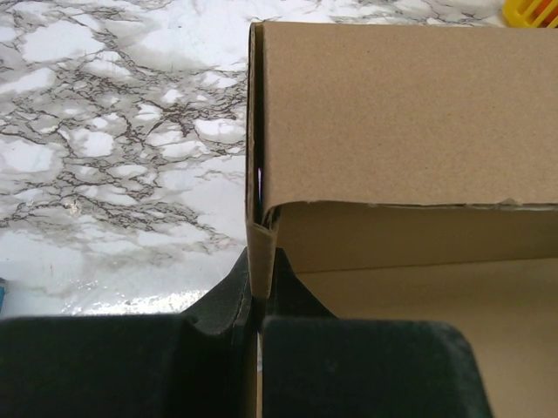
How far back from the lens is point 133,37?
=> Relative to the camera, point 133,37 sits at a depth of 11.3 inches.
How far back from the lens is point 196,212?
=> Relative to the camera, point 196,212 sits at a depth of 9.7 inches.
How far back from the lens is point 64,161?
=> Relative to the camera, point 64,161 sits at a depth of 9.5 inches.
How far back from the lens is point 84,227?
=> Relative to the camera, point 84,227 sits at a depth of 9.0 inches.
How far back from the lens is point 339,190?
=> Relative to the camera, point 339,190 sits at a depth of 3.7 inches.
